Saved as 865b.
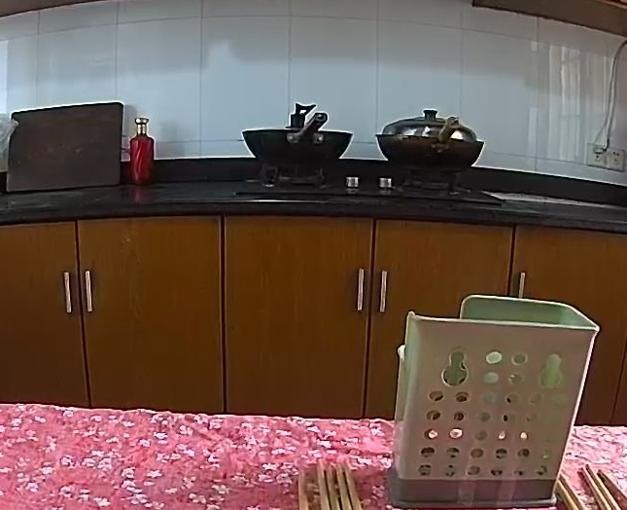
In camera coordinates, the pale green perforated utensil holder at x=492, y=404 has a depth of 0.38 metres.
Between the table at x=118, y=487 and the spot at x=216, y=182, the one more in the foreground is the table at x=118, y=487.
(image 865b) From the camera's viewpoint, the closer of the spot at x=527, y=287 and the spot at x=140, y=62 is the spot at x=527, y=287.
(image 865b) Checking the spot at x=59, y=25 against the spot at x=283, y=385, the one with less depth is the spot at x=283, y=385.
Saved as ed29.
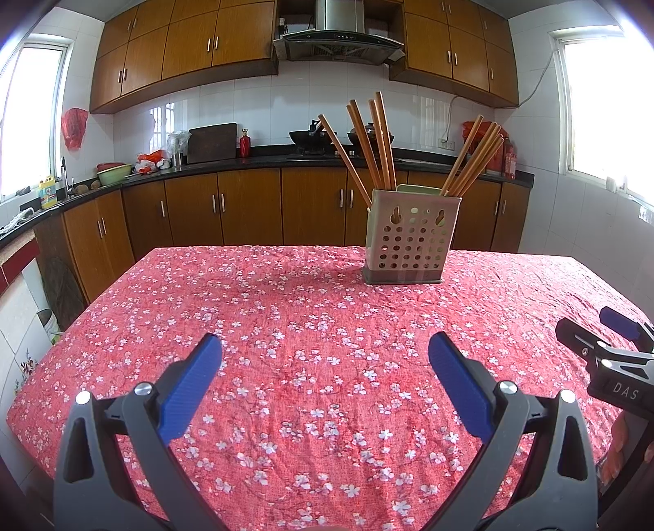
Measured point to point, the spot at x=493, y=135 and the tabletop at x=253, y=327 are 0.40 metres apart.
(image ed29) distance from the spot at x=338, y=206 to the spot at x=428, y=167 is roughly 0.62 metres
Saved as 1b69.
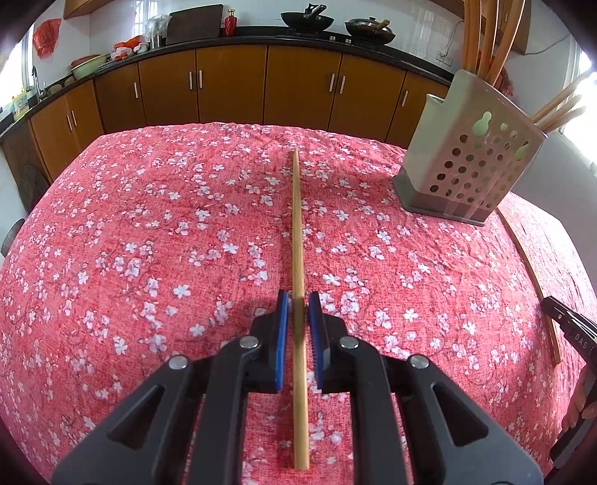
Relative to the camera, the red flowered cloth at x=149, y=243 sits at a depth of 0.14 metres.
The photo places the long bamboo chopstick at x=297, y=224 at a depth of 0.16 metres.
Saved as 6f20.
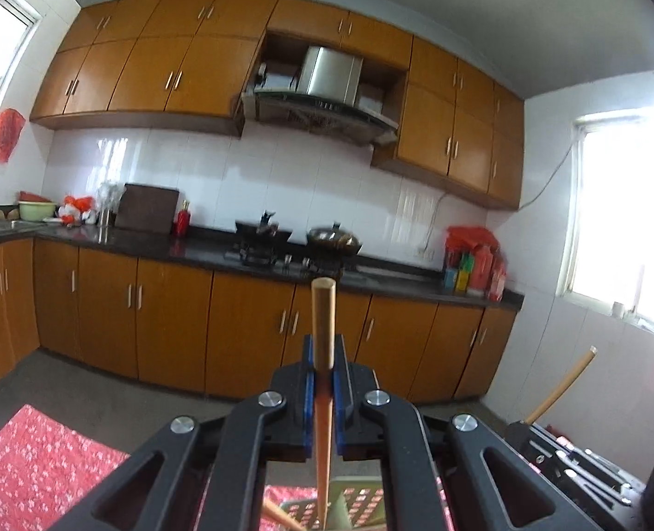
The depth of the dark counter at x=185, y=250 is 1.28 metres.
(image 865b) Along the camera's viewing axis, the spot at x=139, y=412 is 0.53 metres out.
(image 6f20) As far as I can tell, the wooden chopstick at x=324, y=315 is 0.09 metres from the camera.
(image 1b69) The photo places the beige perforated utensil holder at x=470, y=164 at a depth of 0.15 metres.
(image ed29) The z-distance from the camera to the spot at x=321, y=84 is 1.57 metres.
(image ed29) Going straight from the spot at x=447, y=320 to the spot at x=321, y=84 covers 1.96 metres.
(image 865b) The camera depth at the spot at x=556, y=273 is 1.55 metres.
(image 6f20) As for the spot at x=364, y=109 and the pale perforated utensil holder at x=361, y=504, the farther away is the spot at x=364, y=109.
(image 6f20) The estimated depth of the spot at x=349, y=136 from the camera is 1.66 metres.
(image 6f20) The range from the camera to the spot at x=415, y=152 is 1.52 metres.
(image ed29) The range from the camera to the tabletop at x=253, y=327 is 0.28 metres.
